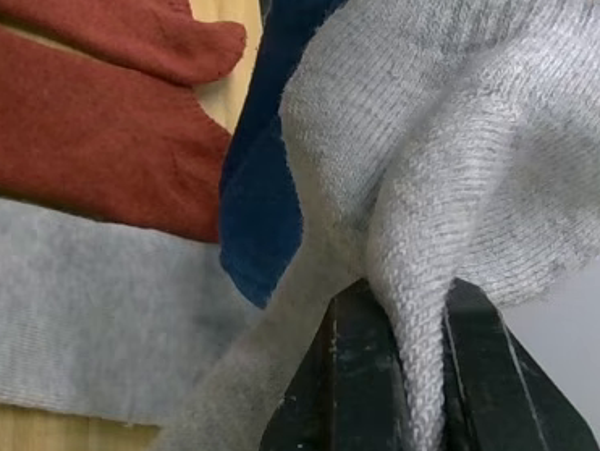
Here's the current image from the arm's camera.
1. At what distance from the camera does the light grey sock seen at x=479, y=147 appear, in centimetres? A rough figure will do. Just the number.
9
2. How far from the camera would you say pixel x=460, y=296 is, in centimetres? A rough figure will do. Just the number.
8
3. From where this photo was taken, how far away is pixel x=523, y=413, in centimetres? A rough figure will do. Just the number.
6
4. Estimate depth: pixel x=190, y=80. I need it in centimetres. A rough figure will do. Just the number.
34
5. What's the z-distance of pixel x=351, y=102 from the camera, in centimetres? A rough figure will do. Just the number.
10
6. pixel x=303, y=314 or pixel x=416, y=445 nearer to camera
pixel x=416, y=445
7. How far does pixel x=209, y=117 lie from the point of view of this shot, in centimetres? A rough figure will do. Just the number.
34
